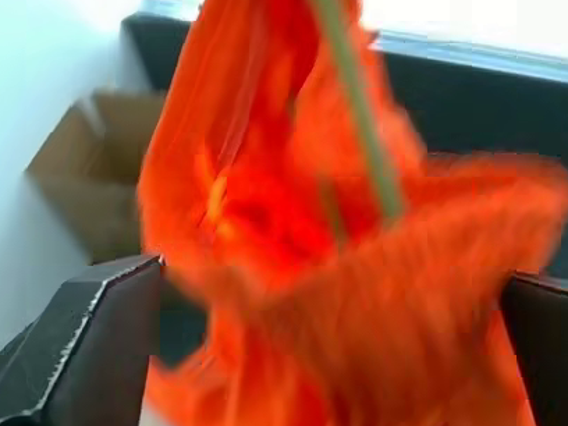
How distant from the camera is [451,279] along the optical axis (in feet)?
0.310

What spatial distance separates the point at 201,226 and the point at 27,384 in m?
0.075

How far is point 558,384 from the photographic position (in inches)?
3.29

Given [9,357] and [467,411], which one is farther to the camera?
[467,411]

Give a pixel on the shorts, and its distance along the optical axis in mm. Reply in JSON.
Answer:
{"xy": [308, 287], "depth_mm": 94}

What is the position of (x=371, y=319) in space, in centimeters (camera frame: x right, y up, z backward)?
(1.5, -1.8, -9.4)

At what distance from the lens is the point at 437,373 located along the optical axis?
3.84 inches

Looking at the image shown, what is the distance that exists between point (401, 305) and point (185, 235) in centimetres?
6.0

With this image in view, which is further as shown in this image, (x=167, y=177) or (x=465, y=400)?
(x=167, y=177)

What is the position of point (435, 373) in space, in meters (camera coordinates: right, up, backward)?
(0.027, -0.029, -0.097)

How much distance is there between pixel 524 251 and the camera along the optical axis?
0.096m

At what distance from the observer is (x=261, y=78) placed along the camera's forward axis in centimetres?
13.4

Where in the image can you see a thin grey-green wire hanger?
(352,105)

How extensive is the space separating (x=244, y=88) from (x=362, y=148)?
0.037 m

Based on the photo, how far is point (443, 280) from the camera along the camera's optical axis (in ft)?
0.310

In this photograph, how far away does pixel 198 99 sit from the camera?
134mm

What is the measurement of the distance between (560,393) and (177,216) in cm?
9.1

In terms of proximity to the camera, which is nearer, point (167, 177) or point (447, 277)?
point (447, 277)

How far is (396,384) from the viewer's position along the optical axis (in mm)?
98
